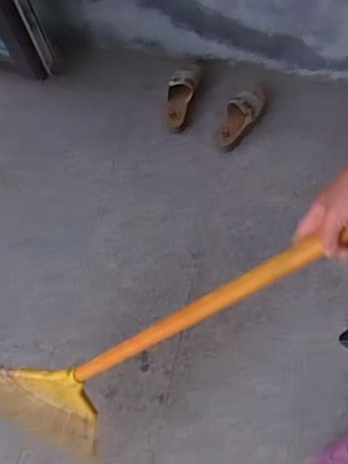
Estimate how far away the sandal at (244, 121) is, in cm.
149.8
